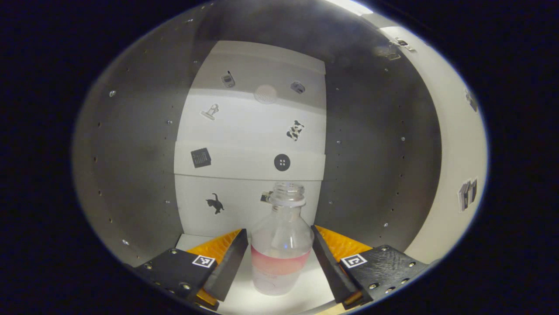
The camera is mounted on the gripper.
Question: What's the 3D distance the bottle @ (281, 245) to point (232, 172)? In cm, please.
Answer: 21.5 cm

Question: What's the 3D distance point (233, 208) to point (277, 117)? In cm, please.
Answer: 25.9 cm

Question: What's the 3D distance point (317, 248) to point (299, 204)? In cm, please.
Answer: 5.9 cm

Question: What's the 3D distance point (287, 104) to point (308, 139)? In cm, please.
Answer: 11.3 cm

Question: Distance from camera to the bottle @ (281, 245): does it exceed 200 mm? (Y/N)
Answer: N

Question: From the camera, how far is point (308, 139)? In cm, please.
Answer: 34.3 cm

